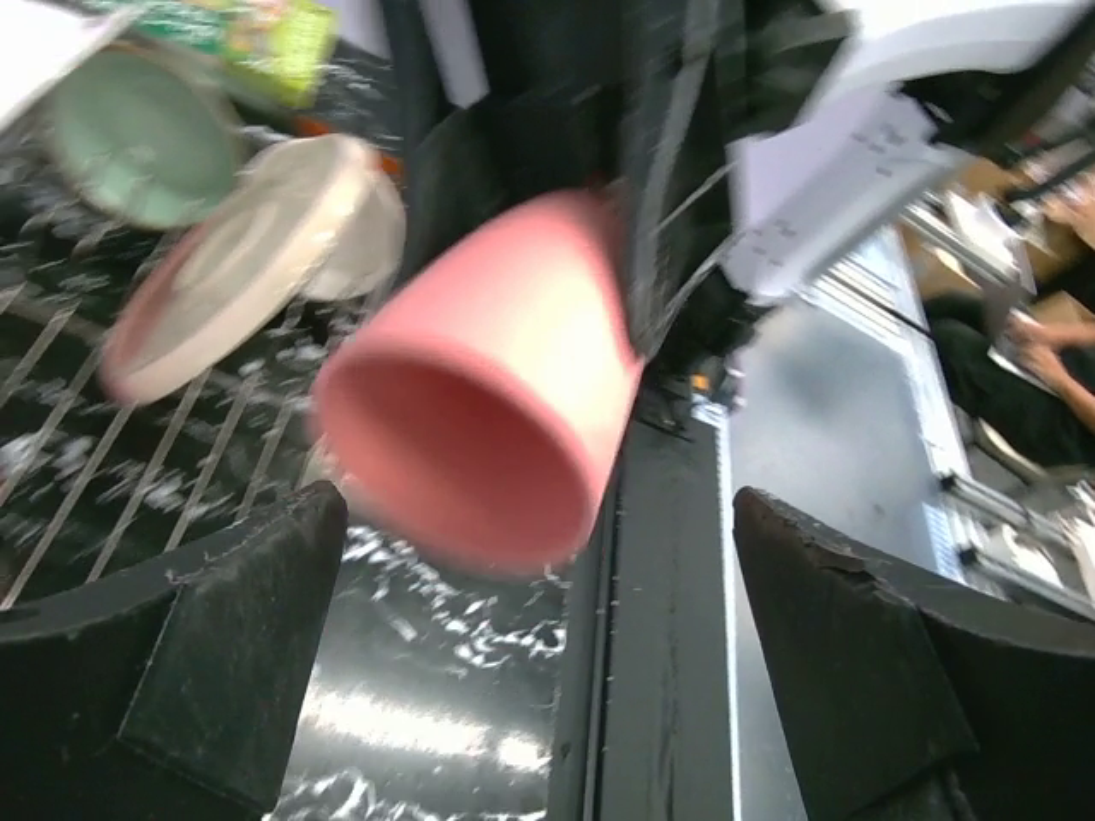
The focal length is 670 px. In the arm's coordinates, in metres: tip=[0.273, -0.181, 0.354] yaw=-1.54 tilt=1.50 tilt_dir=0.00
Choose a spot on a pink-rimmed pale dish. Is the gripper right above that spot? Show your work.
Pink-rimmed pale dish: at (240, 274)
Going straight down, the gripper lands at: (500, 541)
Offset right in the picture ≈ -0.095 m
Offset up in the picture ≈ 0.187 m
Picture right, in the arm's axes = (cos(yaw), sin(yaw)) = (cos(-1.54), sin(-1.54)) = (0.031, -1.000)
Picture up, in the arm's axes = (-sin(yaw), cos(yaw)) = (1.000, 0.031)
Move = offset right * picture right + offset up * picture up = -0.095 * (0.031, -1.000) + 0.187 * (1.000, 0.031) = (0.184, 0.101) m
New position = tip + move = (0.273, -0.181) + (0.184, 0.101) = (0.457, -0.080) m
Distance to move = sqrt(0.184^2 + 0.101^2) = 0.210 m
Lined up (within 0.02 m)? 0.210 >= 0.02, so no
